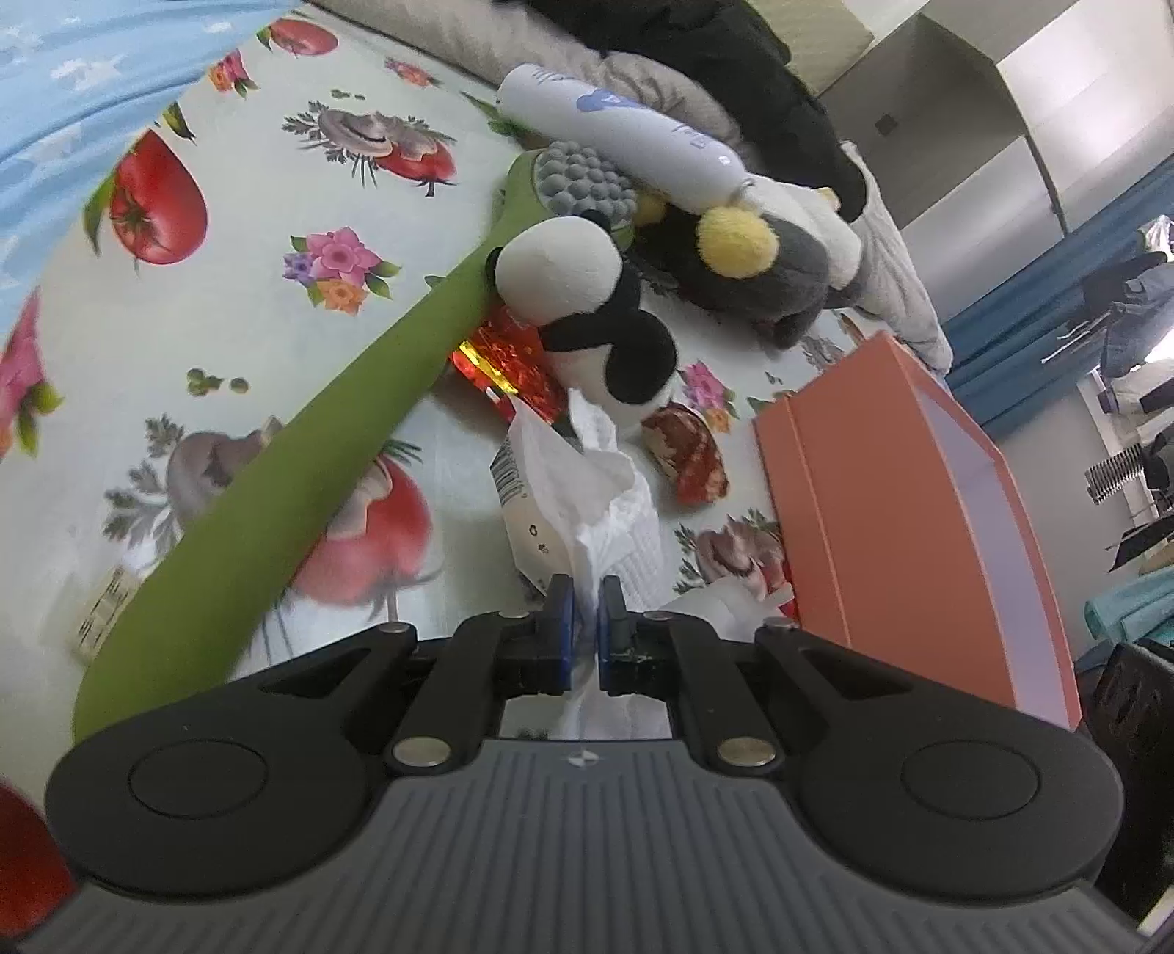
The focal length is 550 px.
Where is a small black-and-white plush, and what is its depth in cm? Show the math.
Location: (564, 279)
Edges: (531, 227), (656, 407)
Size in pixels = sqrt((656 - 531)^2 + (407 - 227)^2) = 219 px
Physical size ≈ 10.1 cm
Distance from the camera = focal length * physical size / size in pixels = 550 * 10.1 / 219 = 25.4 cm
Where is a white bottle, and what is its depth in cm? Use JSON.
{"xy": [698, 173], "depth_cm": 33.5}
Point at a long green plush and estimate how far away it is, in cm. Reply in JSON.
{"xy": [181, 637], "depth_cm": 11.3}
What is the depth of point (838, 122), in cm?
169.2
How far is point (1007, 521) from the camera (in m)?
0.443
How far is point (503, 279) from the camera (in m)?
0.244
